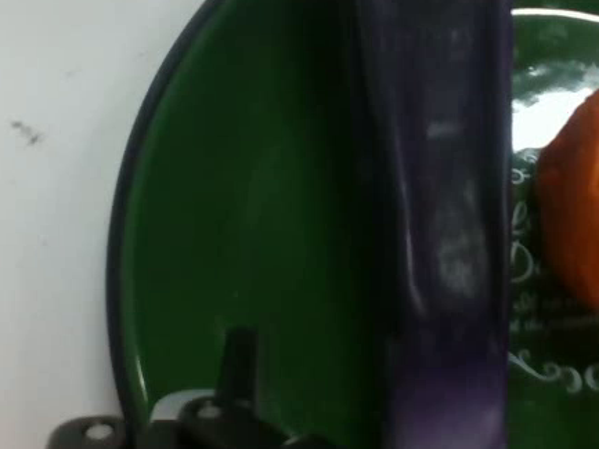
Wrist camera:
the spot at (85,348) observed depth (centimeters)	23.6
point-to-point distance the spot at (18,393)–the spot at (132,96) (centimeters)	9.1
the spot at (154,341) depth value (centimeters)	20.7
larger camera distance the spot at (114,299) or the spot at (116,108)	spot at (116,108)
